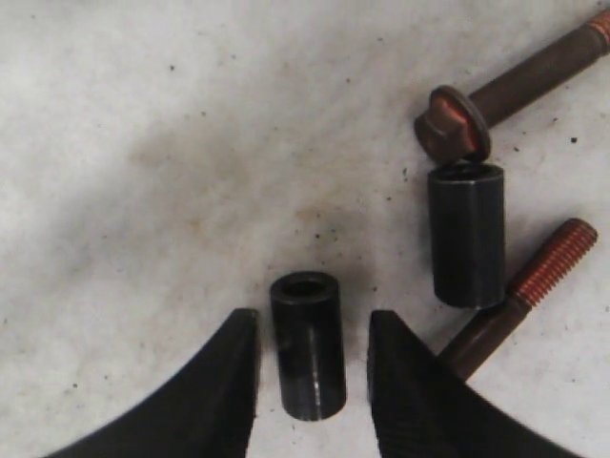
What's the grasp width for the black sleeve @ 307,366?
=> About 1.6 cm.
I'd like the real length of the black sleeve @ 307,366, please.
=> About 3.7 cm.
